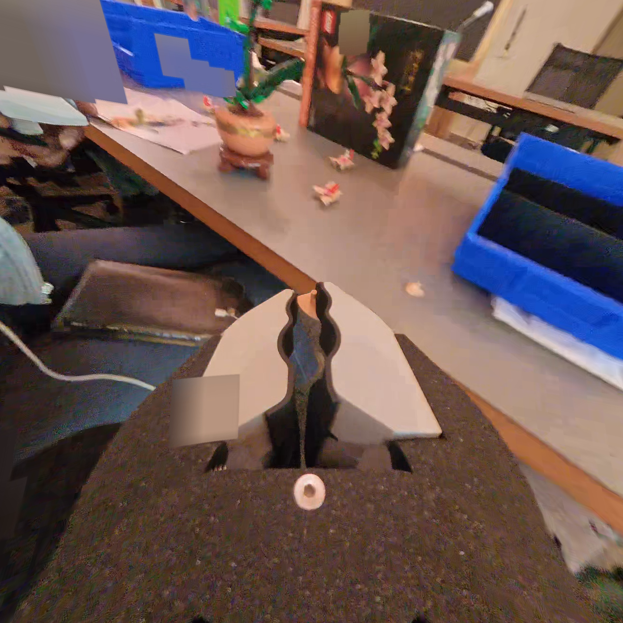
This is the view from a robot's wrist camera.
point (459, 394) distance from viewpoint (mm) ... 73
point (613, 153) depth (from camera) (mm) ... 1588
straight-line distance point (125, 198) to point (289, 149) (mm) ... 1255
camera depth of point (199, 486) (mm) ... 50
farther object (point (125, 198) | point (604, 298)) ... point (125, 198)
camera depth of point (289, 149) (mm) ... 494
